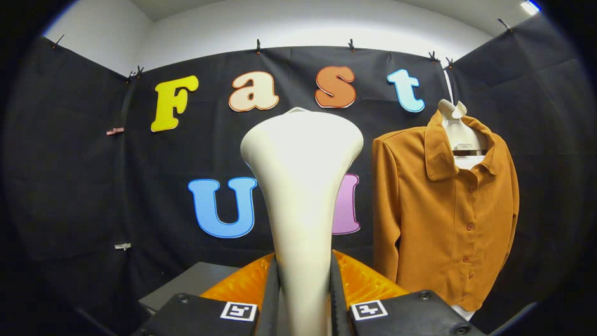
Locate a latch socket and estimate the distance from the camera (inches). not in the image
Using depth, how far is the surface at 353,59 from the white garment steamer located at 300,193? 44.7 in
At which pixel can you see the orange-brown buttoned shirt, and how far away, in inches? 443,212, 13.6 in
